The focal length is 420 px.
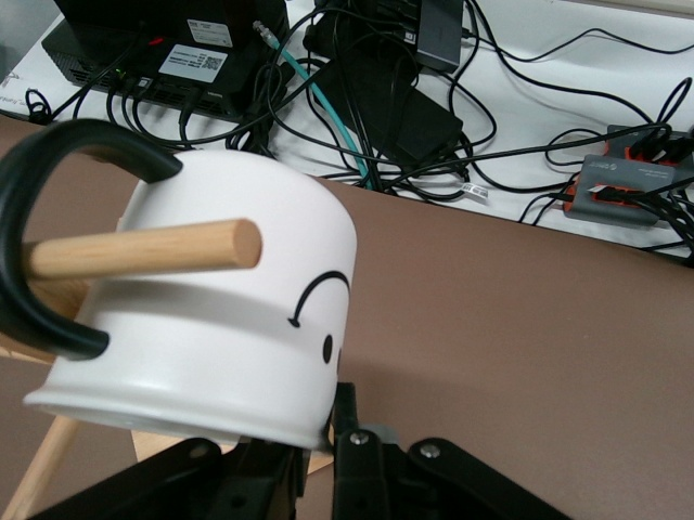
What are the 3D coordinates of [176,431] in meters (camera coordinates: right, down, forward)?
(-0.051, 0.049, 0.123)

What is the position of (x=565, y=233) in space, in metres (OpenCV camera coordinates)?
(0.235, -0.034, 0.457)

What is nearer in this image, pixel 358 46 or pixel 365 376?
pixel 365 376

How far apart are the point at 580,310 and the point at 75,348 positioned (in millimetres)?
439

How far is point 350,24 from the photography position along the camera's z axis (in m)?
0.53

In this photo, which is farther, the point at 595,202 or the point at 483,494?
the point at 595,202

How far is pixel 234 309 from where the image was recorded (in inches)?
4.41

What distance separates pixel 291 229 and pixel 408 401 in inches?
11.77

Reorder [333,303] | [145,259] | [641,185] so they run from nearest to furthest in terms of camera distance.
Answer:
[145,259] < [333,303] < [641,185]

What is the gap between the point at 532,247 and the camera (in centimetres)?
44.9

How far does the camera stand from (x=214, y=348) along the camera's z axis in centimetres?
10.7

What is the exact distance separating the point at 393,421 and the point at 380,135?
1.027 feet

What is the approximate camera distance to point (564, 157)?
0.51 meters

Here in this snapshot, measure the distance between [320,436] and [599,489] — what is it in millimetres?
345

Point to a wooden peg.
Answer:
(142,251)

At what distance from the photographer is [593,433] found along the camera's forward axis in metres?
0.37

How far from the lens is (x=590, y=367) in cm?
39.7

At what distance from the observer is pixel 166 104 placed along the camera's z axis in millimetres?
536
